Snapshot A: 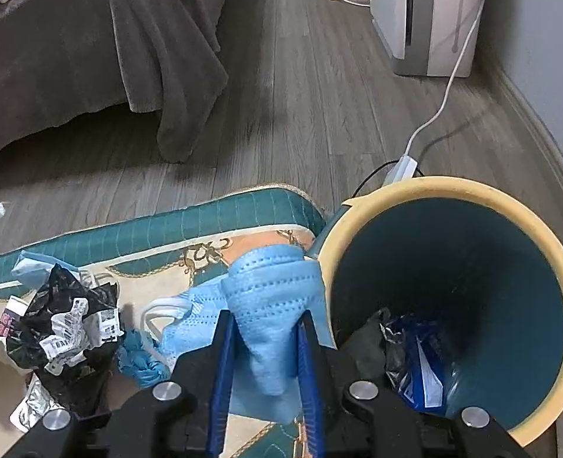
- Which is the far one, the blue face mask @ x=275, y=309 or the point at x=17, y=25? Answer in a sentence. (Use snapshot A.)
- The more distant is the point at x=17, y=25.
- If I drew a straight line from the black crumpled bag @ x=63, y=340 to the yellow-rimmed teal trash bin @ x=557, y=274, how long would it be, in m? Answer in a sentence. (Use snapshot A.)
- That's roughly 0.452 m.
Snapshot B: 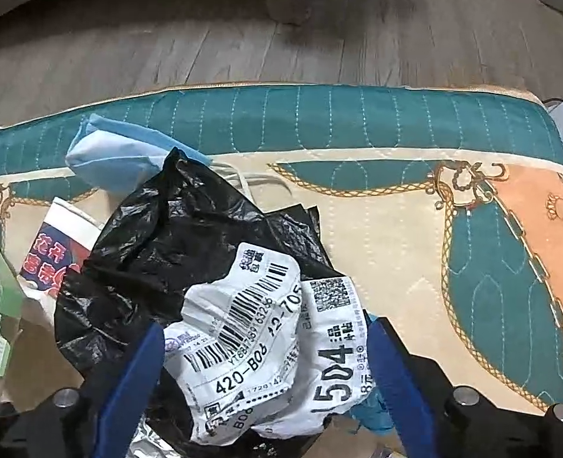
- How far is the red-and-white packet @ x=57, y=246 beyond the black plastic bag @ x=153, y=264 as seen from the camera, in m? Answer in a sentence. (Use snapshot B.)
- Depth difference is 0.042 m.
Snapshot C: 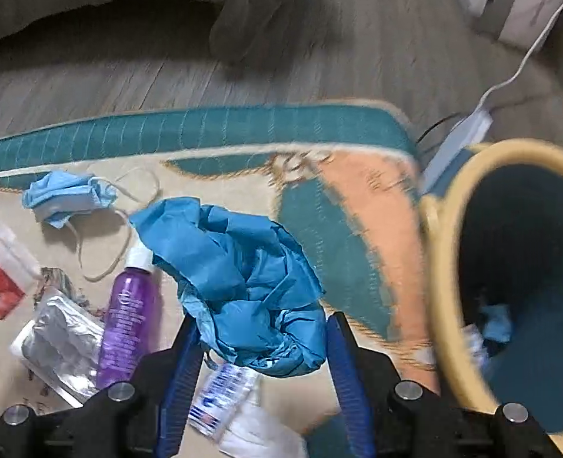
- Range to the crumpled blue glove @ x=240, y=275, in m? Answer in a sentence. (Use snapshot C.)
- I'd say 0.108 m.
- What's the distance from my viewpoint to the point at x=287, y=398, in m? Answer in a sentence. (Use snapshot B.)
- I'd say 0.107 m.
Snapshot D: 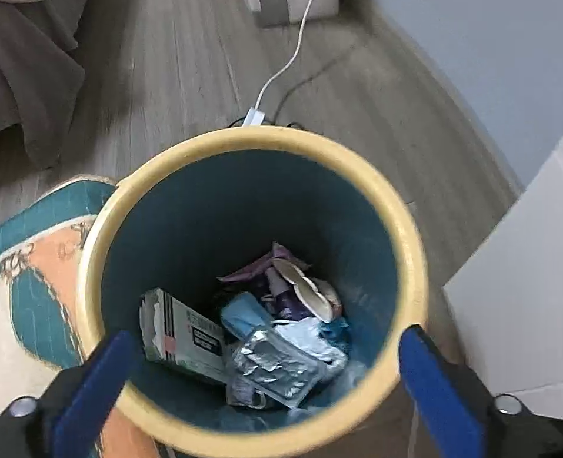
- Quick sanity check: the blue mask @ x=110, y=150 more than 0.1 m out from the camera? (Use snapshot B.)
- Yes.
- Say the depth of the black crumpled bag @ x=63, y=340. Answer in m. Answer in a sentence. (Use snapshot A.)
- It's about 0.254 m away.
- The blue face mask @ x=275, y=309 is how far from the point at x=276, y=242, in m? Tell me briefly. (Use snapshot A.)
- Best guess: 0.235 m.
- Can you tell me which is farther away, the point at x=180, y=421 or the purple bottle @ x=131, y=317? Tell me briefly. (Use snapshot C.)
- Probably the purple bottle @ x=131, y=317.
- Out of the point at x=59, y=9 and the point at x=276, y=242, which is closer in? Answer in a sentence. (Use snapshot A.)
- It looks like the point at x=276, y=242 is nearer.
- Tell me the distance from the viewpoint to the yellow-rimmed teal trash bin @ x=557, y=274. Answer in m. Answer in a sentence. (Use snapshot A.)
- That's 0.271 m.
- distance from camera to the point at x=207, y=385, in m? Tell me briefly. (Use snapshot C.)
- Roughly 0.215 m from the viewpoint.
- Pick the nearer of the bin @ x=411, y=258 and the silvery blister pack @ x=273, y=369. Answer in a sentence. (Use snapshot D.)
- The bin is in front.
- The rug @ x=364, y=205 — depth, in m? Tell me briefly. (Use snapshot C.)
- About 0.270 m.
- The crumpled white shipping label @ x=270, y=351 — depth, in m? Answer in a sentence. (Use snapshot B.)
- I'd say 0.115 m.
